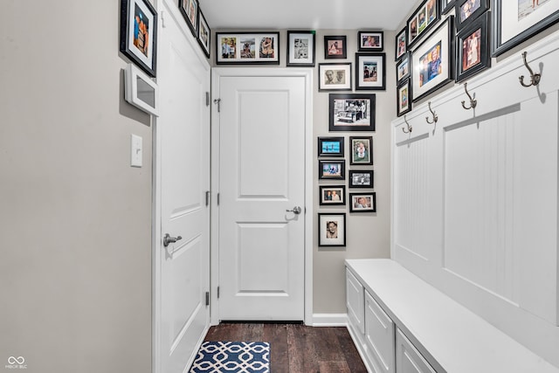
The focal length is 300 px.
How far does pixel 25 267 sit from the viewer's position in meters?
0.68

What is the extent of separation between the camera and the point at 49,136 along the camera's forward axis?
2.43 feet

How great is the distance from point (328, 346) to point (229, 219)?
122cm

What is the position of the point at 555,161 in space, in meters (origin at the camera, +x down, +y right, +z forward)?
(-0.08, 0.91, 1.00)

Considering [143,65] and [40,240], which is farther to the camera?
[143,65]

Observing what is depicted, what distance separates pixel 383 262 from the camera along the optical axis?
239cm

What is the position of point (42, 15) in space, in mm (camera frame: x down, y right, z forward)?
(-406, -563, 715)

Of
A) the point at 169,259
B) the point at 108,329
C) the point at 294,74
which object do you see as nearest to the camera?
the point at 108,329

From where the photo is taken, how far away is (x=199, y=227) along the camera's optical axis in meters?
2.16

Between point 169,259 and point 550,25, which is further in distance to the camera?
point 169,259

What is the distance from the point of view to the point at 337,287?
2529 mm

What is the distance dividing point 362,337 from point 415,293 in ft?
2.01

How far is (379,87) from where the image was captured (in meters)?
2.51

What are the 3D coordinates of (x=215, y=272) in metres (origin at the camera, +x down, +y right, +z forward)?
(0.70, -0.53, 2.48)

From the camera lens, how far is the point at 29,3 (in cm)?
67

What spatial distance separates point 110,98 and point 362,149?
1.95 m

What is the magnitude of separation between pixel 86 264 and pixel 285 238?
5.72ft

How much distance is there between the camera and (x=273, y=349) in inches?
83.4

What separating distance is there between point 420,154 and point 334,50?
46.1 inches

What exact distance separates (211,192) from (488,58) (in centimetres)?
197

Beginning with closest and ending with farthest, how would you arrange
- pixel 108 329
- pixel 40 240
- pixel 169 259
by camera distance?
pixel 40 240 → pixel 108 329 → pixel 169 259

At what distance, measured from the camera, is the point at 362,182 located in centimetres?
251

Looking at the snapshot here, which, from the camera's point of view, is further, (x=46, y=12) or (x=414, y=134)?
(x=414, y=134)
